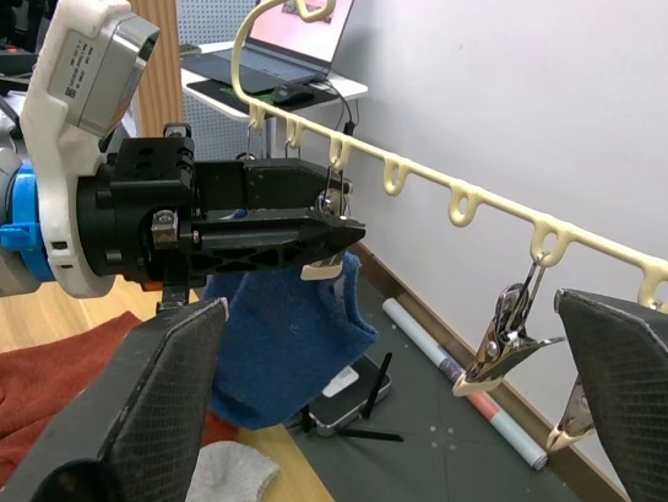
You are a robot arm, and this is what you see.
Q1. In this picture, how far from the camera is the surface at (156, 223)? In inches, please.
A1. The depth is 7in.

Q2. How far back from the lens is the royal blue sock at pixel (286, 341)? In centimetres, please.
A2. Estimated at 29cm.

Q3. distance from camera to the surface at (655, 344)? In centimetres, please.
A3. Looks like 7cm.

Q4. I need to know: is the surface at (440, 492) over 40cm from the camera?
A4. Yep.

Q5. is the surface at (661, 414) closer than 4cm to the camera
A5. Nope.

